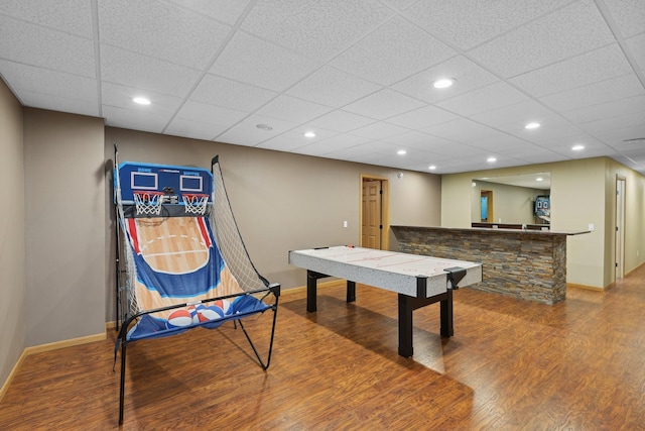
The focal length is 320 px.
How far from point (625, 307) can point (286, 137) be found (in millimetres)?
5323

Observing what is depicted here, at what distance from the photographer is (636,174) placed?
24.1 feet

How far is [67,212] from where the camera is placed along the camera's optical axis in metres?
3.19

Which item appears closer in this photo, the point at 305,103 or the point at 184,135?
the point at 305,103

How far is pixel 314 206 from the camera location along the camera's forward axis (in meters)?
5.58

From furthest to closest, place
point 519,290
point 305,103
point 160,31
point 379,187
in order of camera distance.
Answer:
point 379,187 > point 519,290 > point 305,103 > point 160,31

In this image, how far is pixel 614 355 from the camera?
2.96 meters

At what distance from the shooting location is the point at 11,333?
258 cm

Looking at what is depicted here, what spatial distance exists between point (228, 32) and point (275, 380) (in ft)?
8.20

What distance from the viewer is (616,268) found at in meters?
6.33

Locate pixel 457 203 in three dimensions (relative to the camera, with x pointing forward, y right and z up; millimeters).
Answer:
(7844, 3339, 300)

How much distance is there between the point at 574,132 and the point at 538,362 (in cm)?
282

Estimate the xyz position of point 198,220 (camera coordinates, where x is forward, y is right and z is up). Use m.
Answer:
(3.96, -1.56, -0.06)

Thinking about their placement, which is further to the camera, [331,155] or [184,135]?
[331,155]

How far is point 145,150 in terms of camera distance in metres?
3.97

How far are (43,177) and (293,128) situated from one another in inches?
101

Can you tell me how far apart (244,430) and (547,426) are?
1.91 metres

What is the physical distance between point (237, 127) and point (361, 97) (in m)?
1.67

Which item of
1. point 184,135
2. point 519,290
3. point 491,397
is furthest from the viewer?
point 519,290

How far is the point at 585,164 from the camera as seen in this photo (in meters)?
5.61

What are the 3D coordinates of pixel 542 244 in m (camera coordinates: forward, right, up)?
(4.70, 3.27, -0.43)

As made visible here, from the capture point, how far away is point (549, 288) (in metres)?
4.61

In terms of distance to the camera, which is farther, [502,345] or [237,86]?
[502,345]
